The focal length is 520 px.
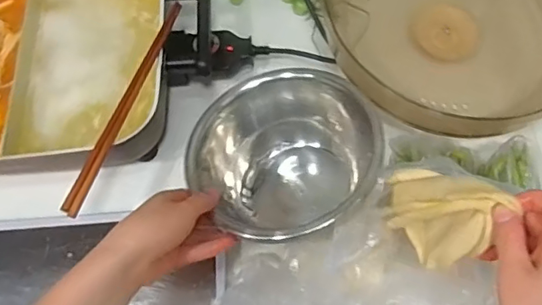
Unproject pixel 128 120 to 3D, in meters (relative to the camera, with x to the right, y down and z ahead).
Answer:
(-0.152, -0.036, 0.576)

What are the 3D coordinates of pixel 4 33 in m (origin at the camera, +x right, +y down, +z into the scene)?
(-0.301, -0.137, 0.616)

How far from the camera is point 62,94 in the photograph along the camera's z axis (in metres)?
0.598

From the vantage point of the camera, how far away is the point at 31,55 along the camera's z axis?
61.1 cm

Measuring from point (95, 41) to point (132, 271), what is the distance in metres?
0.320

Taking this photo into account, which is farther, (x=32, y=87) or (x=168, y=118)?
(x=168, y=118)

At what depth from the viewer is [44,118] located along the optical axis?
1.908 feet

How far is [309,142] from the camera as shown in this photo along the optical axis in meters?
0.564

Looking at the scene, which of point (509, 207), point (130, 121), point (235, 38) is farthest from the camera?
point (235, 38)

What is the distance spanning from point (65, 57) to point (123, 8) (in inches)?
3.48

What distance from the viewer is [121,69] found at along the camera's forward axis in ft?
2.008

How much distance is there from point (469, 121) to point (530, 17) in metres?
0.207

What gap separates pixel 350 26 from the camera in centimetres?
66.7

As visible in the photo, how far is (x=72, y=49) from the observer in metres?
0.618

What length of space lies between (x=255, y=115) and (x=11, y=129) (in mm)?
250

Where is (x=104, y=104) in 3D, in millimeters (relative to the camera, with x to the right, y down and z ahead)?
(-181, -55, 589)

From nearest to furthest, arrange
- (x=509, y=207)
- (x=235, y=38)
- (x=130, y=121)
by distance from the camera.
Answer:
(x=509, y=207) < (x=130, y=121) < (x=235, y=38)

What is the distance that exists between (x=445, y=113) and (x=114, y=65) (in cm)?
39.6

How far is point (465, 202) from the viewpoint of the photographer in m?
0.390

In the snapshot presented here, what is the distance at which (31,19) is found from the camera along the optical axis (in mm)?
619

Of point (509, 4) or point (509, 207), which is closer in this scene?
point (509, 207)

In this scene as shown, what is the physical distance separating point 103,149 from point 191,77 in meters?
0.194

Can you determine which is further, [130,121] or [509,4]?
[509,4]
